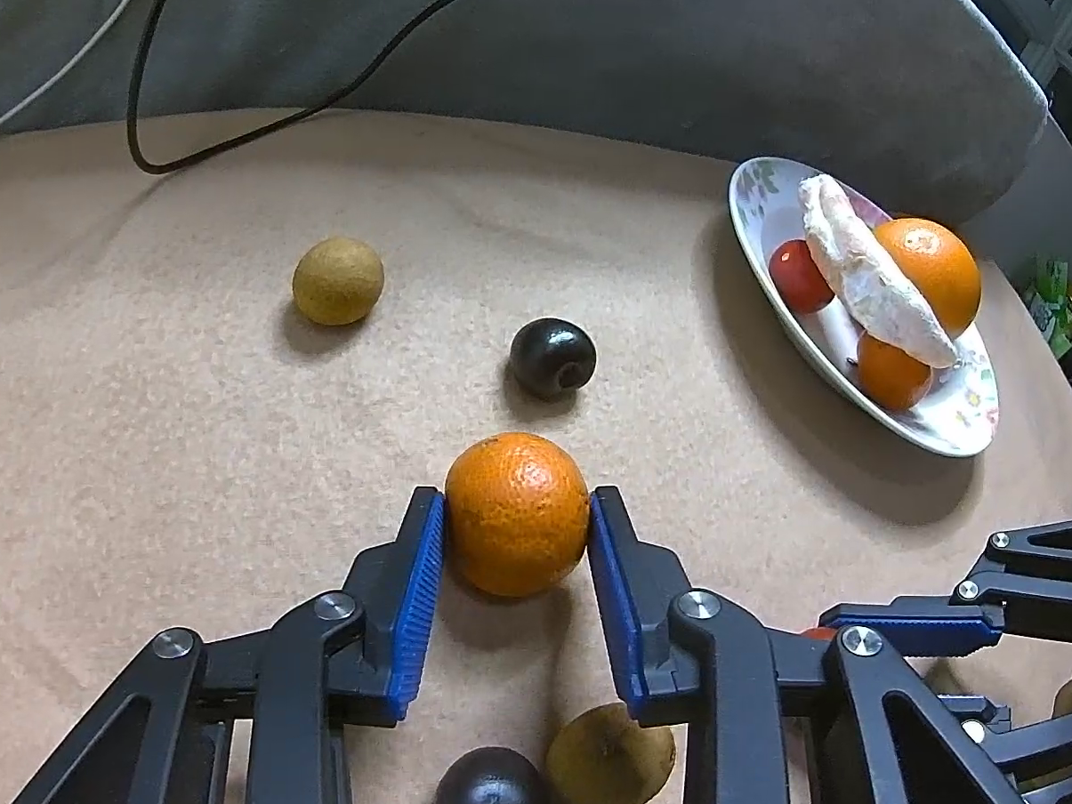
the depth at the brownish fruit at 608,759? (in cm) 8.6
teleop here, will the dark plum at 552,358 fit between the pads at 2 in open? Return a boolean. true
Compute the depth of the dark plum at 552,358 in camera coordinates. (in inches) 5.9
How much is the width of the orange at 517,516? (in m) 0.030
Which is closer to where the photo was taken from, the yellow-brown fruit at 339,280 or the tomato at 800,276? yellow-brown fruit
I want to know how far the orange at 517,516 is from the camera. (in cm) 10.5
